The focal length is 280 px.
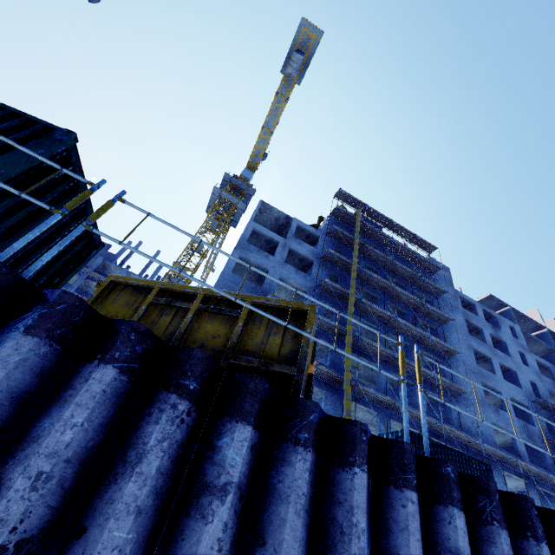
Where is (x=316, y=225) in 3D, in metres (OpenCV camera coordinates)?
(4.69, -6.37, 33.72)

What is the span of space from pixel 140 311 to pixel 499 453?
30.8 meters

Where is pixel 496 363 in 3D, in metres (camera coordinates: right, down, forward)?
(25.16, 9.92, 31.89)

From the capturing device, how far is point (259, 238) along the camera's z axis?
1113 inches

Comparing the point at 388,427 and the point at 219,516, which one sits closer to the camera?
the point at 219,516

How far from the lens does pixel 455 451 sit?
632 inches

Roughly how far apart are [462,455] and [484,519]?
18.2 m

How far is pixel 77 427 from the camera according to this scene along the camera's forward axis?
1.58 m

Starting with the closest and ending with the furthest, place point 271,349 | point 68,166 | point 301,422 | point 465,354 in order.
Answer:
point 301,422, point 271,349, point 68,166, point 465,354

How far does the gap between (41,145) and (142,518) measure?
449cm

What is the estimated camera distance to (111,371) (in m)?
1.80

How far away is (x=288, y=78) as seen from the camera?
4047cm

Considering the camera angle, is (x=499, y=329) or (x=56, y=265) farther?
(x=499, y=329)

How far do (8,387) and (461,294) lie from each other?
1745 inches

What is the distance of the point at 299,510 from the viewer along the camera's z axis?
1830mm

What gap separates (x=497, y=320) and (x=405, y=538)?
4623cm

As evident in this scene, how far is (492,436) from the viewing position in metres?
25.3

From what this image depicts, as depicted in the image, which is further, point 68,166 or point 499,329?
point 499,329

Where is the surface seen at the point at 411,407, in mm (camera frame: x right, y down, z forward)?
(11157, 10796, 23109)

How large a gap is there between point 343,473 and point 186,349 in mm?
1546

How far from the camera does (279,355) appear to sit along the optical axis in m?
3.63

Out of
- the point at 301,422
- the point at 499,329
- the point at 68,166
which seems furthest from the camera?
the point at 499,329

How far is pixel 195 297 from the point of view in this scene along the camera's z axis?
442 cm
